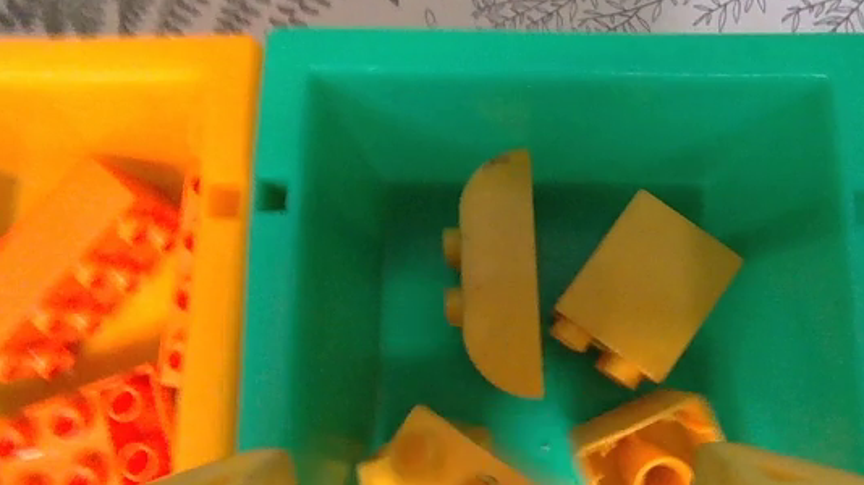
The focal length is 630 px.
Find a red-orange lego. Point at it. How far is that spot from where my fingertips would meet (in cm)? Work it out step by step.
Where the fingertips would meet: at (494, 476), depth ≈ 9.3 cm
Red-orange lego: at (41, 291), depth ≈ 16.3 cm
Forward = object depth - fingertip depth = 16.3 - 9.3 = 7.0 cm
Right of the fingertips ≈ -11.7 cm
Down from the fingertips ≈ -2.1 cm
Straight-line distance = √(forward² + right² + down²) = √(7.0² + (-11.7)² + (-2.1)²) = 13.8 cm
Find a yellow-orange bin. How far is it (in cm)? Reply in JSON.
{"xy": [156, 107], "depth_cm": 13.6}
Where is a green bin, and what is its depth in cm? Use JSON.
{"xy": [753, 131], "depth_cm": 14.1}
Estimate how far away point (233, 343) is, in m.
0.116
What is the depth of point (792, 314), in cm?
13.8
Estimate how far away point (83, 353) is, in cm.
19.1
